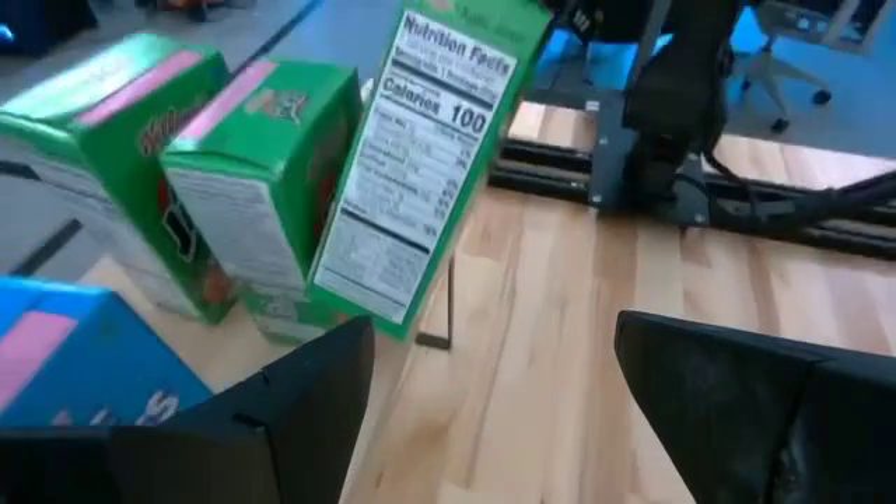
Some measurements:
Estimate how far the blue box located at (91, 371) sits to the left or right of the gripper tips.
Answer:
9.5 centimetres left
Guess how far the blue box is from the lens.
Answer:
roughly 10.5 centimetres
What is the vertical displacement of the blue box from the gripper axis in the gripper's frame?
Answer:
0.6 centimetres down
